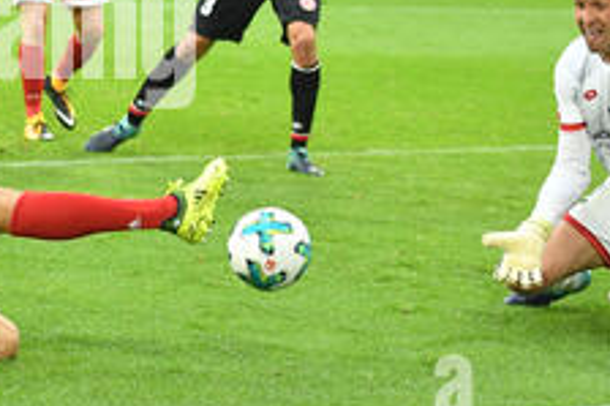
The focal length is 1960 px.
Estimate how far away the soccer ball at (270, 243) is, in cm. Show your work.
Edge pixels: (227, 249), (312, 249)
Real size ≈ 30.3 cm
Size in the image = 312 - 227 = 85 px
Distance = focal length · real size / size in the image = 1960 · 30.3 / 85 = 698.7 cm
